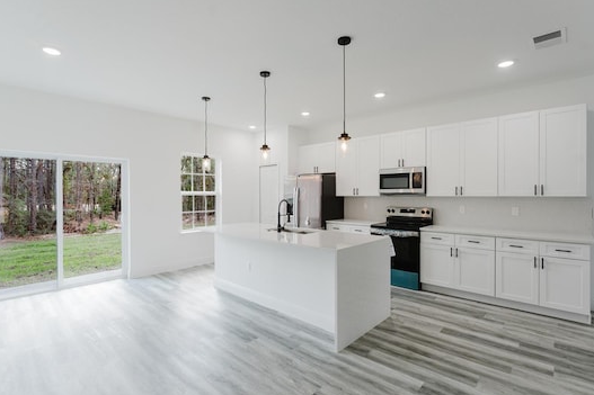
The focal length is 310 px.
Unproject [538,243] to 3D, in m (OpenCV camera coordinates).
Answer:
(2.77, 0.53, 3.53)

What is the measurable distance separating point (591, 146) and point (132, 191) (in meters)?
6.46

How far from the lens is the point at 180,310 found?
373 cm

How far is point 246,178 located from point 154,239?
2.34m

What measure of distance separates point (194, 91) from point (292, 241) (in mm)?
2548

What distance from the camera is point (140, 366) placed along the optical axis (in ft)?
8.31

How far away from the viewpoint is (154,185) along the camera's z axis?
5.38 meters

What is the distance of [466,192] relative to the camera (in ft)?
14.1

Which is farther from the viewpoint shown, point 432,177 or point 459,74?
point 432,177

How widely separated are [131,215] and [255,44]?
3673mm

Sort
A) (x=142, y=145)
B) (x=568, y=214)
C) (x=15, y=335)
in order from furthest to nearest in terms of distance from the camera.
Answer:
(x=142, y=145) > (x=568, y=214) > (x=15, y=335)

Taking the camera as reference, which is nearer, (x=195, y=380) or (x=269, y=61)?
(x=195, y=380)

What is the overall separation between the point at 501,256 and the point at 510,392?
1.98 m

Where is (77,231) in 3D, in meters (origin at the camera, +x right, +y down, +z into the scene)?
(-3.43, 0.53, 4.75)

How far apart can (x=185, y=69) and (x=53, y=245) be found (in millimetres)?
3361

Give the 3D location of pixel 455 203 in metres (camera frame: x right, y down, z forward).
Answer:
(2.41, 0.08, 4.66)

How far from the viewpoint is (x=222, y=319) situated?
3.45m

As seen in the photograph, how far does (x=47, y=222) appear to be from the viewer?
4.45 m

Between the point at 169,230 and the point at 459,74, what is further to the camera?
the point at 169,230

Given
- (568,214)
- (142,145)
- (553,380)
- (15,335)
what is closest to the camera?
(553,380)

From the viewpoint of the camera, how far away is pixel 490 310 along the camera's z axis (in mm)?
3708

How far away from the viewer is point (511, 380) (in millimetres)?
2321

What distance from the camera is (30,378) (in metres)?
2.36
